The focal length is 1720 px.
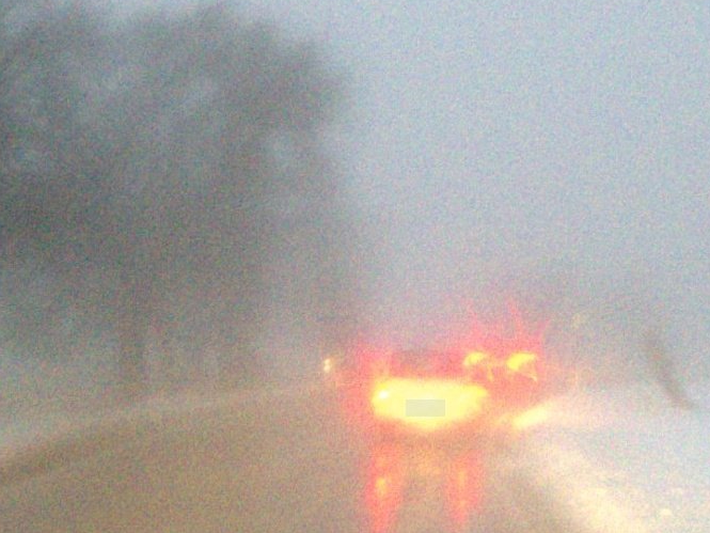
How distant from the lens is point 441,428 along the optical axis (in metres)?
26.0

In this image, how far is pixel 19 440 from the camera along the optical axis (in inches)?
863

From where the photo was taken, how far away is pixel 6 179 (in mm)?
22033

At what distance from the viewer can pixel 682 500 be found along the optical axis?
52.5ft

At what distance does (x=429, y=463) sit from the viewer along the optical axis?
26.0 m

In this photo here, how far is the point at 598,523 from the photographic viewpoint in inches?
585

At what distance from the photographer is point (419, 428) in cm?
2602

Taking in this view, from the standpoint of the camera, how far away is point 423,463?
2602cm
